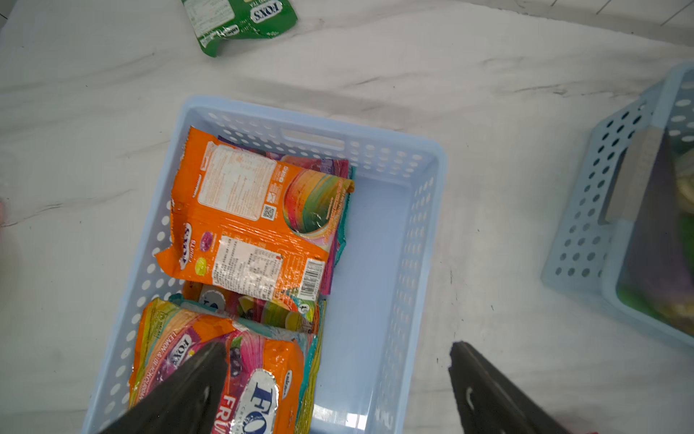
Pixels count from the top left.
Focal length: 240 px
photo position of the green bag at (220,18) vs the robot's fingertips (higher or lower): Higher
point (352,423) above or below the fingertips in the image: Below
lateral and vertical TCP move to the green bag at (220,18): Left by 0.158 m, up by 0.164 m
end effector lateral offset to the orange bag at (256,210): Left by 0.079 m
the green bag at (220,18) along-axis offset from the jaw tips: 0.334 m
